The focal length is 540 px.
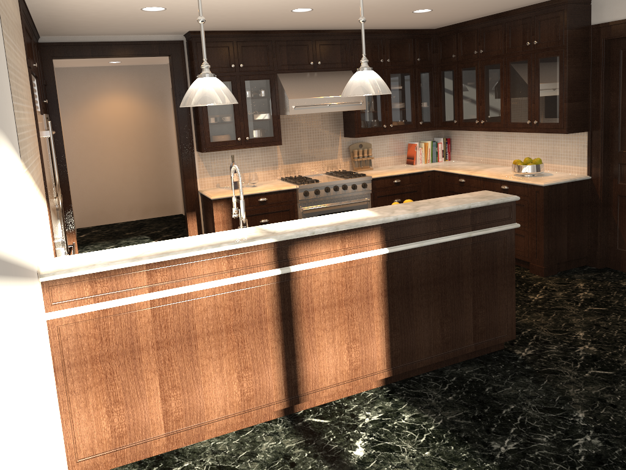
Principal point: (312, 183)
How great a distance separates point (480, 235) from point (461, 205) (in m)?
0.27

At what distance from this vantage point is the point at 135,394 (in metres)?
2.71

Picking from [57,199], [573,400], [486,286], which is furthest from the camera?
[57,199]

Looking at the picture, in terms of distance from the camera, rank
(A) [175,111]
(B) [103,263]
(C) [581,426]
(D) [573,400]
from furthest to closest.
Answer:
1. (A) [175,111]
2. (D) [573,400]
3. (C) [581,426]
4. (B) [103,263]

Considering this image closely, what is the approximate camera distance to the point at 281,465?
8.89 feet

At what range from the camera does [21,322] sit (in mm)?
1722

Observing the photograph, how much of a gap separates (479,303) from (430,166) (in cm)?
331

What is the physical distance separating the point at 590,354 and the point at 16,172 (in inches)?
141

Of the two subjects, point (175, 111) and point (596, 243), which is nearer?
point (596, 243)

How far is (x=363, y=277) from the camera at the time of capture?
3.17m

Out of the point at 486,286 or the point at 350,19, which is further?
the point at 350,19

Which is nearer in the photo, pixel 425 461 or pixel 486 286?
pixel 425 461

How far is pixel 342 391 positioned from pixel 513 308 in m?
1.31

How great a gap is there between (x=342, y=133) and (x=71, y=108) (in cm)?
470

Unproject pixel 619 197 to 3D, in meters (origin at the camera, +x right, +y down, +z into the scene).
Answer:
(2.90, 0.13, 5.11)

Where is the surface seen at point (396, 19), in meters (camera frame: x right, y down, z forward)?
(0.87, -1.72, 5.66)

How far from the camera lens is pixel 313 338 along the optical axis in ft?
10.1

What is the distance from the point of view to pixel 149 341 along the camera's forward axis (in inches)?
106

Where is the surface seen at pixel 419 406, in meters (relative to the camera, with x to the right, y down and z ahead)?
(0.62, 1.30, 3.15)

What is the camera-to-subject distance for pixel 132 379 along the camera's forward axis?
2.69 meters

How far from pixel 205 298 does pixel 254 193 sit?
2.90 m

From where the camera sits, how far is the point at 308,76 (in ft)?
19.8

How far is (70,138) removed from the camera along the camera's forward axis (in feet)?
28.5
